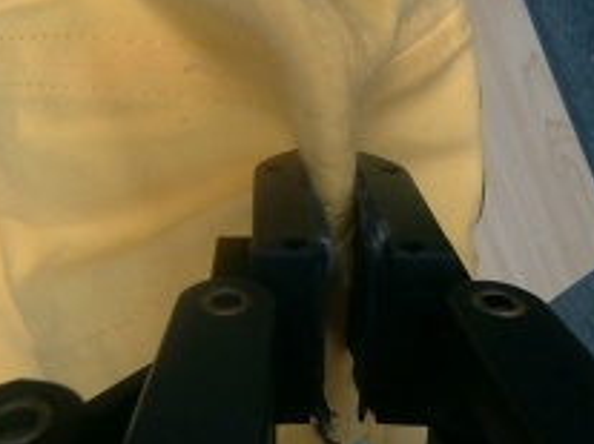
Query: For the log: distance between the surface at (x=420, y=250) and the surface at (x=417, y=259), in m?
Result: 0.002
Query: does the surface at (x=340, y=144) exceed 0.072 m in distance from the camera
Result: yes
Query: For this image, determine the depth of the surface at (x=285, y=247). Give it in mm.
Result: 82
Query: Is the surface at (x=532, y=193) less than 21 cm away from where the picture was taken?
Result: no
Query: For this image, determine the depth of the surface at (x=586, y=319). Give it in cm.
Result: 134.0
